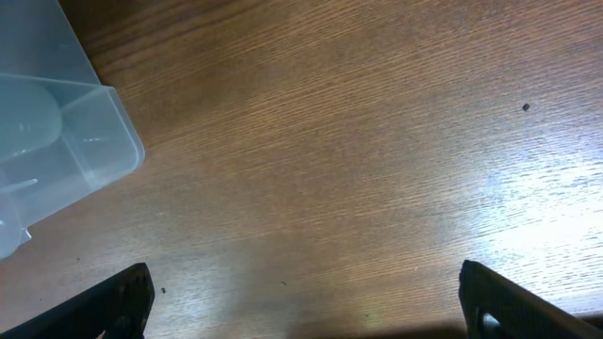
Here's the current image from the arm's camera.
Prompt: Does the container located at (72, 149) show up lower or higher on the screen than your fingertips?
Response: higher

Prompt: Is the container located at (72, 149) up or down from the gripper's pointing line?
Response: down

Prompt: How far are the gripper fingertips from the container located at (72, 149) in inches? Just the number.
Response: 11.7

